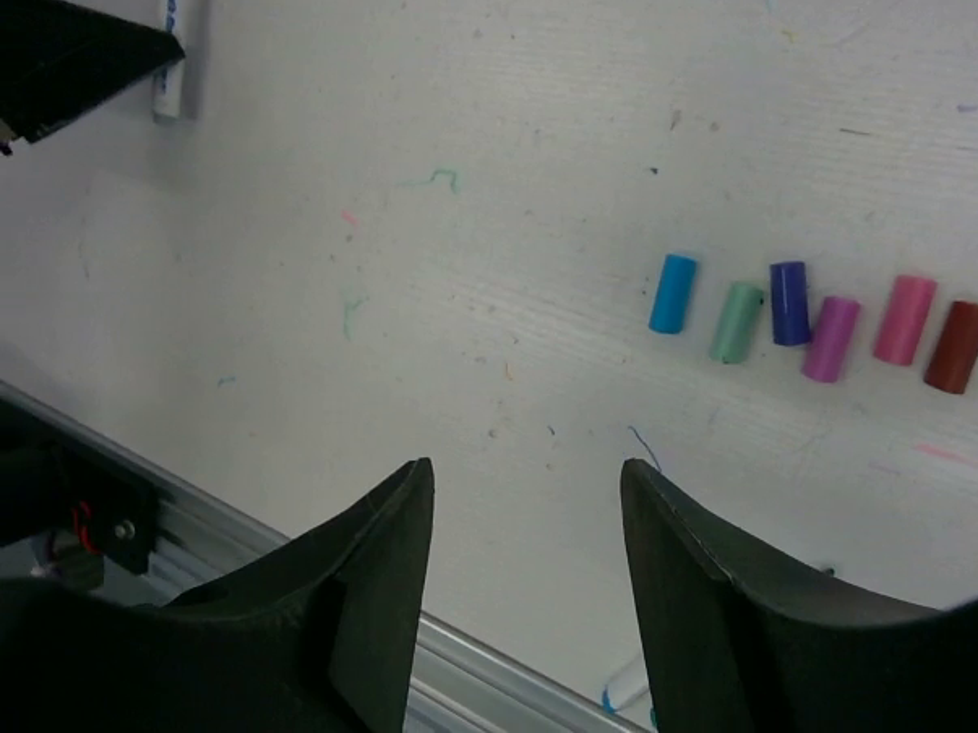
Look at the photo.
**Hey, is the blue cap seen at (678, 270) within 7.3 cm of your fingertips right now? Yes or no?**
no

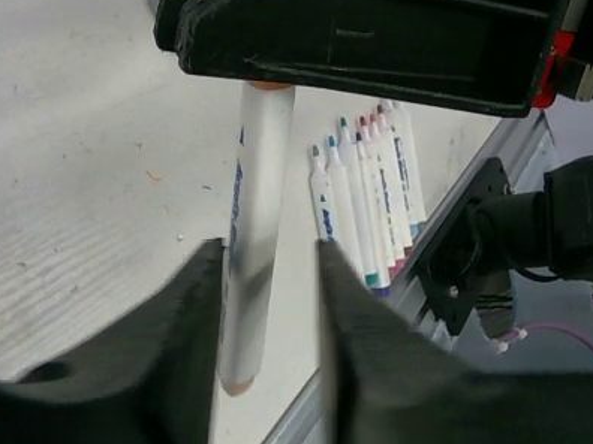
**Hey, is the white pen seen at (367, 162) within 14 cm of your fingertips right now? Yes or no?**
no

